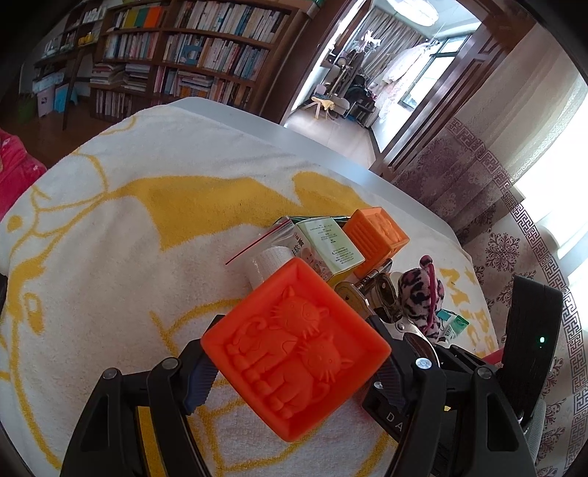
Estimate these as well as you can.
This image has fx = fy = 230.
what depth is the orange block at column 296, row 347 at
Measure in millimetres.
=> 77 mm
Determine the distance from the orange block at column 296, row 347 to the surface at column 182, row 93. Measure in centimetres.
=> 159.4 cm
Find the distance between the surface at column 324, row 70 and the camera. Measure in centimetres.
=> 250.9 cm
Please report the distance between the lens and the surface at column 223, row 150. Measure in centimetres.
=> 26.8 cm
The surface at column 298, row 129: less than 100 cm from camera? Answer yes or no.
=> no
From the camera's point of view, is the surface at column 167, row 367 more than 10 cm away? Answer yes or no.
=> no
